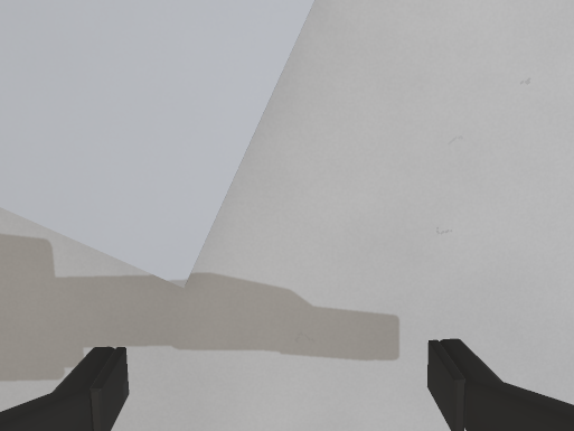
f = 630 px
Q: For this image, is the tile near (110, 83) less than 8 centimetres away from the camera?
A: no
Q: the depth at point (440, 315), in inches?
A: 6.2 inches
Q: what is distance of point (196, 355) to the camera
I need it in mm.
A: 159 millimetres
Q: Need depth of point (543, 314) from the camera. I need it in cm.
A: 15.9 centimetres
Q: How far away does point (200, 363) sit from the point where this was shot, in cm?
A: 15.9 centimetres
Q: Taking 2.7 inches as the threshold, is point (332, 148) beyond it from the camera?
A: yes
